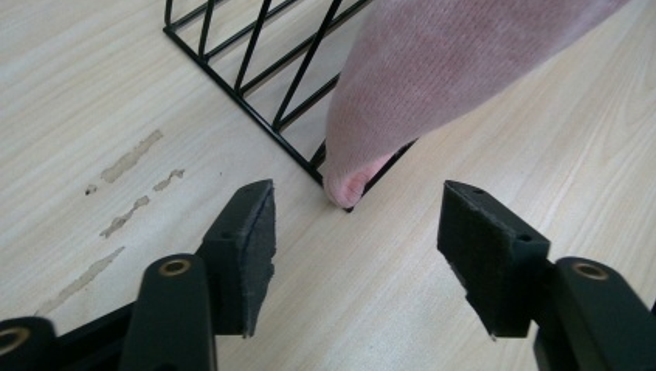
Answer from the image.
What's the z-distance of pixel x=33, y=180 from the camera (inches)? 7.0 in.
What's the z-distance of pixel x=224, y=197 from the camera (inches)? 7.4 in.
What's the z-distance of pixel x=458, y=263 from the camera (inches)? 3.8 in.
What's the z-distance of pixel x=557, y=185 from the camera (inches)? 8.8 in.
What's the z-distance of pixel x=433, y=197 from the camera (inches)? 8.2 in.
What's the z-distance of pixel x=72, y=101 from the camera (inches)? 7.6 in.
